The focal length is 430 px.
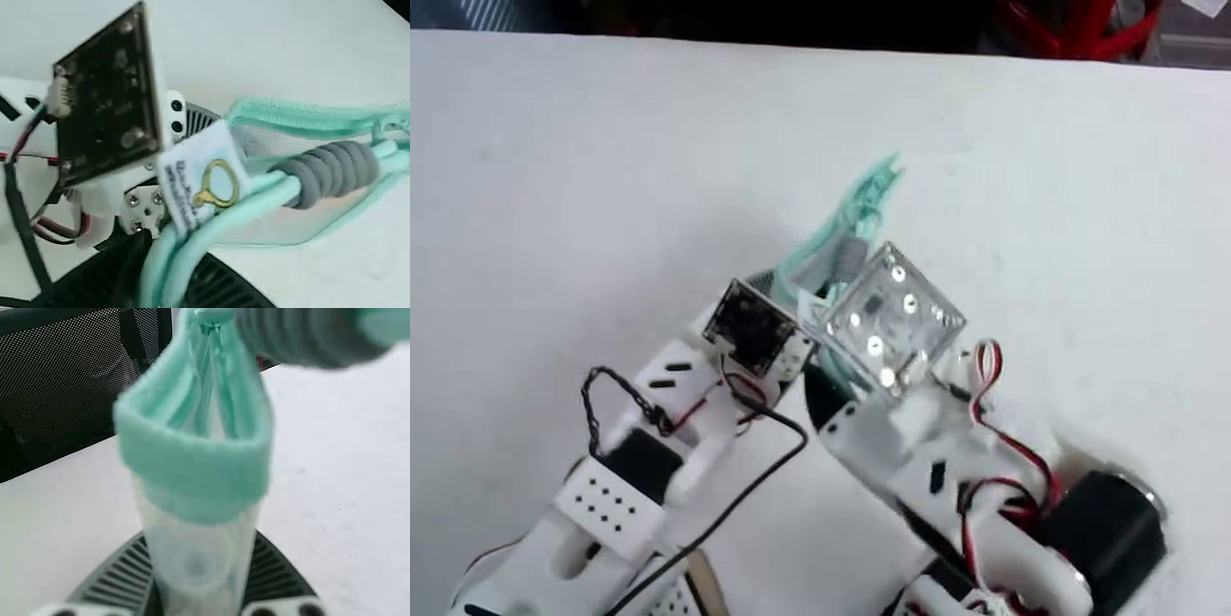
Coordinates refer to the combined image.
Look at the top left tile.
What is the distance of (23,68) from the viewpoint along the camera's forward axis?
377 mm

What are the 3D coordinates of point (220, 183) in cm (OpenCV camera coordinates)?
(0.5, 0.9, 12.6)

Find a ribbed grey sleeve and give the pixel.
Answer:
[331, 171]

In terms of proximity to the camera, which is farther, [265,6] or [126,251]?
[265,6]

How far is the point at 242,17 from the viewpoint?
0.452 meters

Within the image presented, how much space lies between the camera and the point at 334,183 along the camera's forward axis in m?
0.147

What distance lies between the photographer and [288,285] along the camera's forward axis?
34.6 centimetres

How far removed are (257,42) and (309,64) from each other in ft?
0.183

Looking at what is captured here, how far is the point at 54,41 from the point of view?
396 mm

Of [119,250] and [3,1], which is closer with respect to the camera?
[119,250]

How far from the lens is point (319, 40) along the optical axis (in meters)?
0.460

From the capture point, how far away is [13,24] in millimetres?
394

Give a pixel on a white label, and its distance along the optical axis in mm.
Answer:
(204, 182), 123 mm

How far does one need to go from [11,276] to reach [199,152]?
246 mm

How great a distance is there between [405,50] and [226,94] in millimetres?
209

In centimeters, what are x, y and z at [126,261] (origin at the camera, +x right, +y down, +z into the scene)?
(-2.2, 3.0, 11.7)

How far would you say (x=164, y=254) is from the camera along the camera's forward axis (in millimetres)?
117

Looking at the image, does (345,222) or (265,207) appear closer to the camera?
(265,207)

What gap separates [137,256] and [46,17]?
1.147ft
